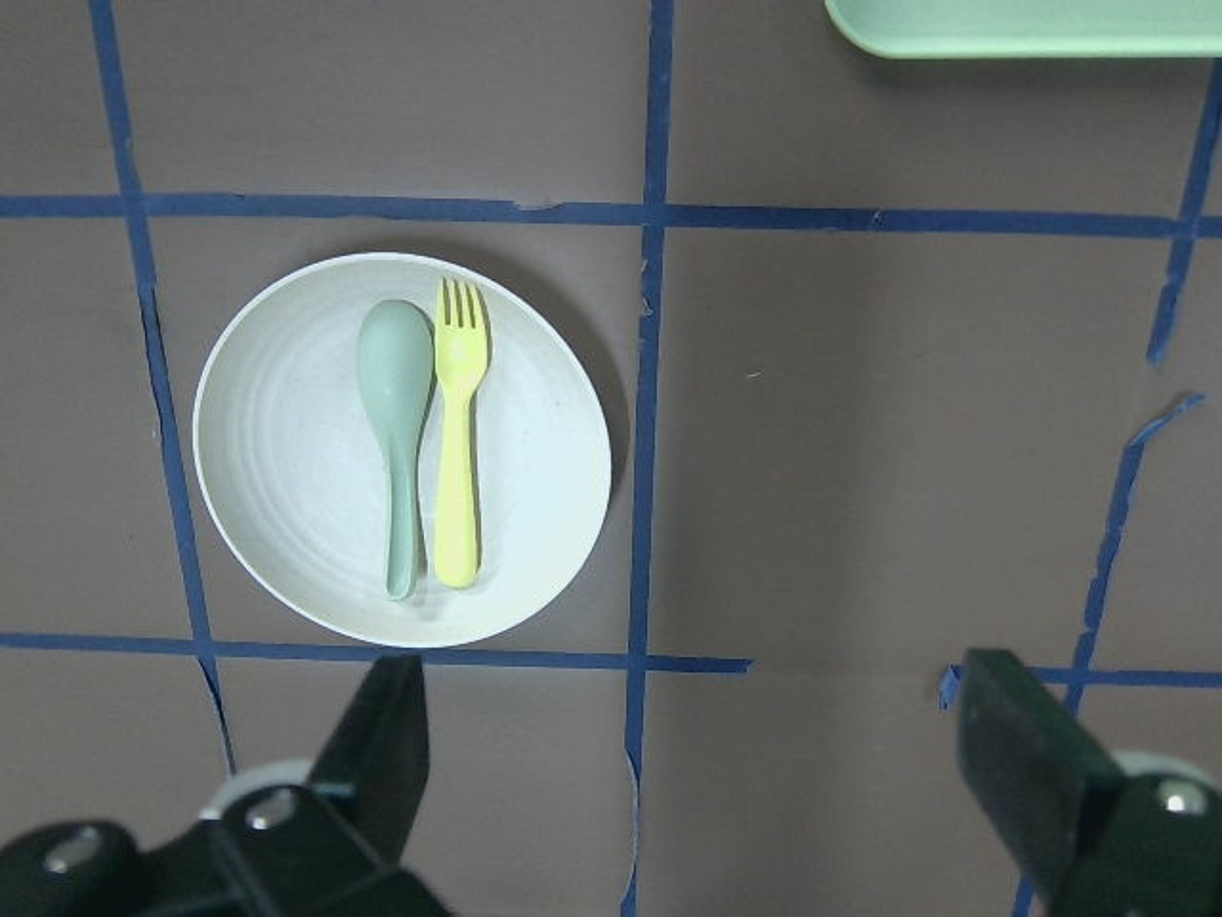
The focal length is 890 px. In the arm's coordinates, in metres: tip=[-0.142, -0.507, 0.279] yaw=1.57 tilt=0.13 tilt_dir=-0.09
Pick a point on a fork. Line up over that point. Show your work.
Fork: at (461, 342)
Going straight down, the gripper lands at: (669, 344)
Gap right in the picture ~ -0.096 m
Gap up in the picture ~ 0.005 m
Picture right, in the arm's axes = (cos(yaw), sin(yaw)) = (cos(1.57), sin(1.57)) = (0.001, 1.000)
Picture up, in the arm's axes = (-sin(yaw), cos(yaw)) = (-1.000, 0.001)
Move = gap right * picture right + gap up * picture up = -0.096 * (0.001, 1.000) + 0.005 * (-1.000, 0.001) = (-0.005, -0.096) m
New position = tip + move = (-0.142, -0.507) + (-0.005, -0.096) = (-0.147, -0.603) m
Length of the move = sqrt((-0.005)**2 + (-0.096)**2) = 0.096 m
Lined up before moving (within 0.02 m)? 0.096 >= 0.02, so no
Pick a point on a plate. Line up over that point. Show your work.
Plate: at (291, 472)
Going straight down, the gripper lands at: (669, 344)
Gap right in the picture ~ -0.188 m
Gap up in the picture ~ -0.061 m
Picture right, in the arm's axes = (cos(yaw), sin(yaw)) = (cos(1.57), sin(1.57)) = (0.001, 1.000)
Picture up, in the arm's axes = (-sin(yaw), cos(yaw)) = (-1.000, 0.001)
Move = gap right * picture right + gap up * picture up = -0.188 * (0.001, 1.000) + (-0.061) * (-1.000, 0.001) = (0.061, -0.188) m
New position = tip + move = (-0.142, -0.507) + (0.061, -0.188) = (-0.081, -0.695) m
Length of the move = sqrt(0.061**2 + (-0.188)**2) = 0.198 m
Lined up before moving (within 0.02 m)? 0.198 >= 0.02, so no
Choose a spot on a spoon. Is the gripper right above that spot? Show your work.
Spoon: at (392, 342)
Going straight down, the gripper lands at: (669, 344)
Gap right in the picture ~ -0.126 m
Gap up in the picture ~ 0.007 m
Picture right, in the arm's axes = (cos(yaw), sin(yaw)) = (cos(1.57), sin(1.57)) = (0.001, 1.000)
Picture up, in the arm's axes = (-sin(yaw), cos(yaw)) = (-1.000, 0.001)
Move = gap right * picture right + gap up * picture up = -0.126 * (0.001, 1.000) + 0.007 * (-1.000, 0.001) = (-0.007, -0.126) m
New position = tip + move = (-0.142, -0.507) + (-0.007, -0.126) = (-0.149, -0.633) m
Length of the move = sqrt((-0.007)**2 + (-0.126)**2) = 0.126 m
Lined up (within 0.02 m)? 0.126 >= 0.02, so no
